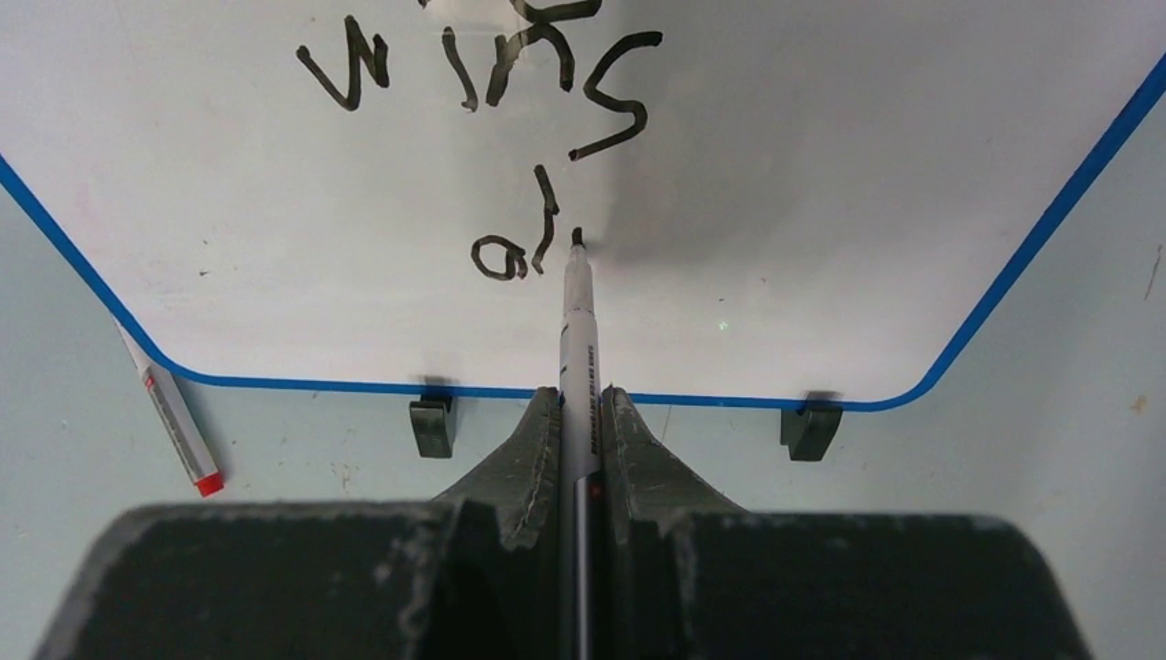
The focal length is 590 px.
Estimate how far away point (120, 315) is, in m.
0.209
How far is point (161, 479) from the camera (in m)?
0.255
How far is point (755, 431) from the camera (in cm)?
25.7
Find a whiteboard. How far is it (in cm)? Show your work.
Location: (816, 164)
Edges: (22, 204), (1073, 204)
Size in pixels = 1073 - 22 = 1051 px
Physical size ≈ 29.9 cm
Distance from the camera = focal length × physical size / size in pixels = 590 × 29.9 / 1051 = 16.8 cm
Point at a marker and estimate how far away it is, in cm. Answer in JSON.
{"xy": [160, 384], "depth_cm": 24.9}
